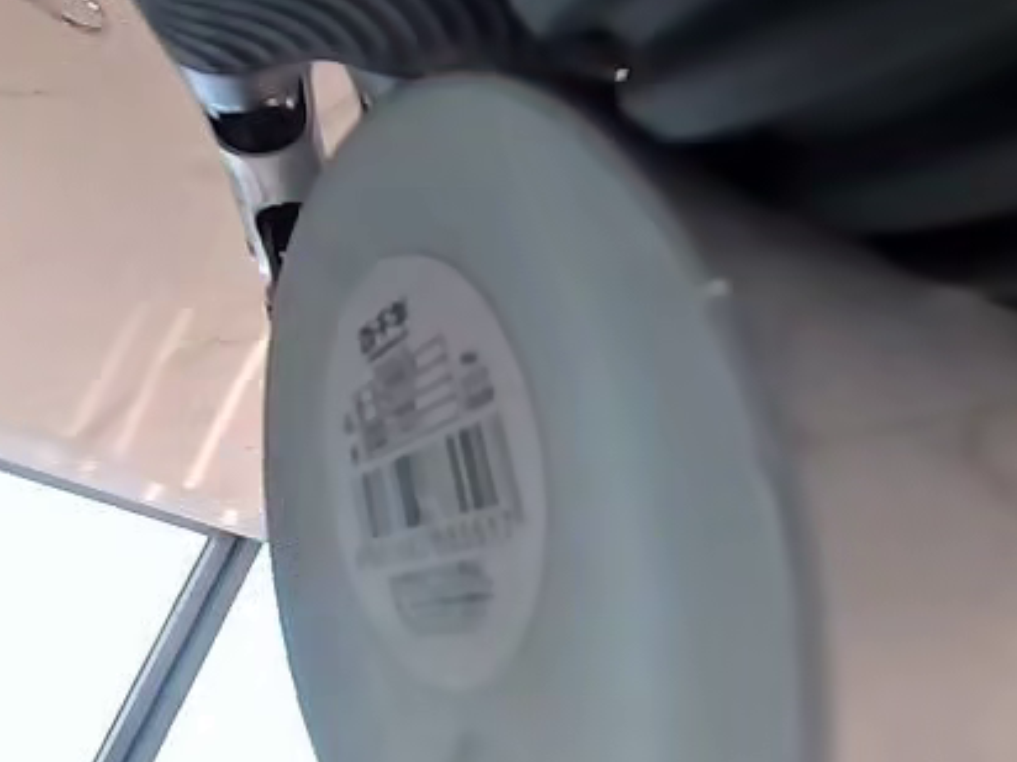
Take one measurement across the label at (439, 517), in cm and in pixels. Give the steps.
Physical size ≈ 4.5 cm
Edges: (423, 258), (450, 686)
Size in the image = √((450 − 423)² + (686 − 258)²) = 429 px
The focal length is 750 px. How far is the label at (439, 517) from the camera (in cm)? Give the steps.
Depth = focal length × physical size ÷ size in the image = 750 × 4.5 ÷ 429 = 7.9 cm
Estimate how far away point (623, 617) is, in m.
0.06
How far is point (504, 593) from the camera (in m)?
0.07
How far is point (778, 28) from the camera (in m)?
0.06
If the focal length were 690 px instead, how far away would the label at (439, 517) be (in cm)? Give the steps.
Depth = focal length × physical size ÷ size in the image = 690 × 4.5 ÷ 429 = 7.2 cm
